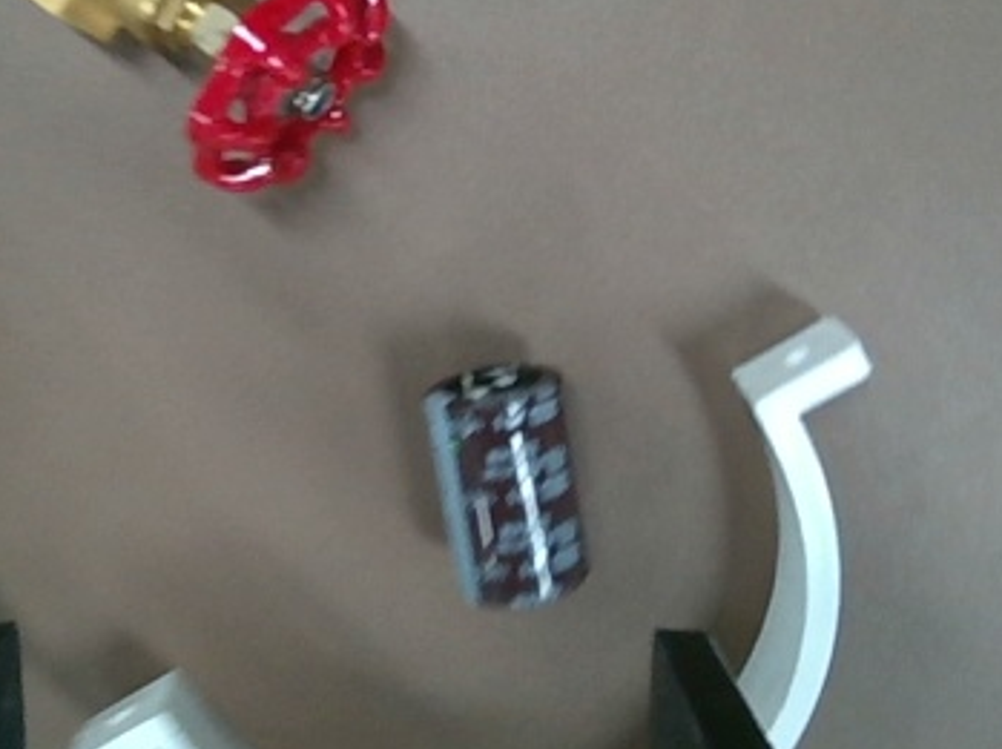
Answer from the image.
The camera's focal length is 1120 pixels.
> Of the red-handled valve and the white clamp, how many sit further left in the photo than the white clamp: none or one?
one
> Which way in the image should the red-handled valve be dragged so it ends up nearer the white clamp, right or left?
right
